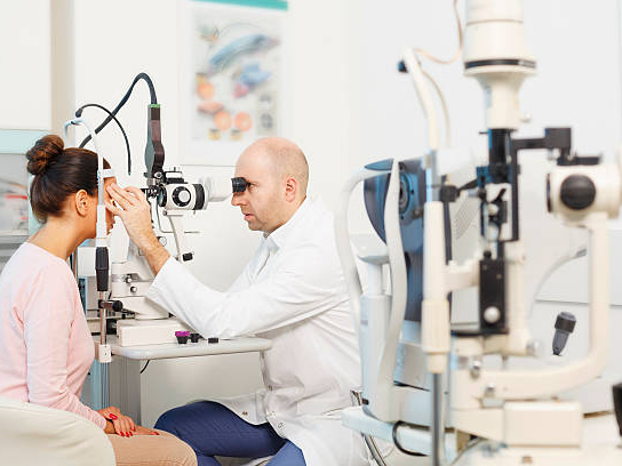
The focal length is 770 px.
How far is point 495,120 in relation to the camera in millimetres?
1138

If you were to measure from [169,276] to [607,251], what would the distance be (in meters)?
1.35

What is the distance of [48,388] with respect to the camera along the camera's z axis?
1.73 metres

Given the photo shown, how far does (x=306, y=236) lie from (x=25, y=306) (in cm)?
83

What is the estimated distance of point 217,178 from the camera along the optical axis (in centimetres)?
234

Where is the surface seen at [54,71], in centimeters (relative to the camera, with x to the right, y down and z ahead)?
(-110, -70, 332)

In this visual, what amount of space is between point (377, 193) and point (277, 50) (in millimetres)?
2406

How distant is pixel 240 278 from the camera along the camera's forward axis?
262 cm

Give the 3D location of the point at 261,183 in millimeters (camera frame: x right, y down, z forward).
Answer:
(-154, -154, 2396)

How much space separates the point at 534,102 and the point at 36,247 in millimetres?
1644

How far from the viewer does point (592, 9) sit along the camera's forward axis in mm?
2390

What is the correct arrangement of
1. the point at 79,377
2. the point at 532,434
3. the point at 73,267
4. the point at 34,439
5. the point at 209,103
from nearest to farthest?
the point at 532,434 → the point at 34,439 → the point at 79,377 → the point at 73,267 → the point at 209,103

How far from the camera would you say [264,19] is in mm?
3606

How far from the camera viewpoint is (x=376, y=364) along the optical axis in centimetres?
135

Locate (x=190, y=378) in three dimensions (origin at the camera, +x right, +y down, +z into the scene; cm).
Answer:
(-53, 64, 341)

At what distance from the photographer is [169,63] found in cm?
339

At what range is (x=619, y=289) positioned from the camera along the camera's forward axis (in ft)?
7.52

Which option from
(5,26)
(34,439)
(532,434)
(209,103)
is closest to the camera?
(532,434)

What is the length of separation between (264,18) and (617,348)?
7.18ft

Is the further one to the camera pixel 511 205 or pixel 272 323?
pixel 272 323

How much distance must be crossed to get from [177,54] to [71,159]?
151 cm

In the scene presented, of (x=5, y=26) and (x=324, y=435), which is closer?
(x=324, y=435)

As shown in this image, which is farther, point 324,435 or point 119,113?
point 119,113
